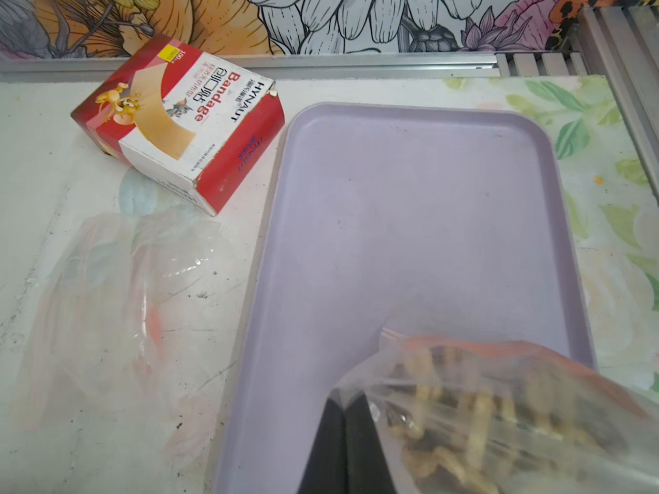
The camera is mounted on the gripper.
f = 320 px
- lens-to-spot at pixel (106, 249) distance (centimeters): 27.3
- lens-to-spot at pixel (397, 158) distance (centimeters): 27.3
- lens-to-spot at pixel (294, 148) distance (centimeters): 28.5
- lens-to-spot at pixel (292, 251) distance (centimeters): 25.3
